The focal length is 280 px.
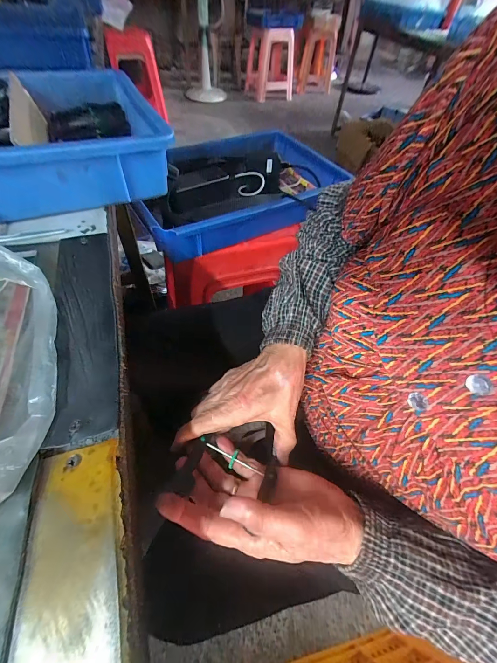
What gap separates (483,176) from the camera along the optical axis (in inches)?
6.39

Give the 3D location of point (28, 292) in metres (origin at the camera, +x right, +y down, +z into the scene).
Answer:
(-0.203, -0.036, 0.261)

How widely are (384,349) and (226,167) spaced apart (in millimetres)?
662

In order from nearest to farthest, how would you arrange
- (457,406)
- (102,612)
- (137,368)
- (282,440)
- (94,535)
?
1. (102,612)
2. (94,535)
3. (457,406)
4. (282,440)
5. (137,368)

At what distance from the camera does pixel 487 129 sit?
162 millimetres

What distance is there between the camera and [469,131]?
16.7 centimetres

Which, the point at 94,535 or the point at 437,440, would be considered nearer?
the point at 94,535

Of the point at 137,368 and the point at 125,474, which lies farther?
the point at 137,368

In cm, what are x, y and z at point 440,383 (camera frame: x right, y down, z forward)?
(12.9, 3.5, 19.1)

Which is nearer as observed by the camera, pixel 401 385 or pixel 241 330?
pixel 401 385

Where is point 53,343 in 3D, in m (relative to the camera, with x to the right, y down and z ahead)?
(-0.152, 0.010, 0.221)

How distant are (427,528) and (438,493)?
6.5 cm

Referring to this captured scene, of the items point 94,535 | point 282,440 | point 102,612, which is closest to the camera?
point 102,612

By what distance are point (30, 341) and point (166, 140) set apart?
0.883 ft

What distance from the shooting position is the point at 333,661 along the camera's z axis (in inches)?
21.78

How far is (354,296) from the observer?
0.798ft

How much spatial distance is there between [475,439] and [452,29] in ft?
7.147

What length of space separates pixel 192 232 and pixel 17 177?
224mm

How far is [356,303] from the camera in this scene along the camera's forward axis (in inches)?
9.42

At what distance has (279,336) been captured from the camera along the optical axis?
0.292 metres

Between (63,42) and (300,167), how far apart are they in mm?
762

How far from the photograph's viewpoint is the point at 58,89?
0.925 metres

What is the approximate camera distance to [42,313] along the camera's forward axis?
0.243m
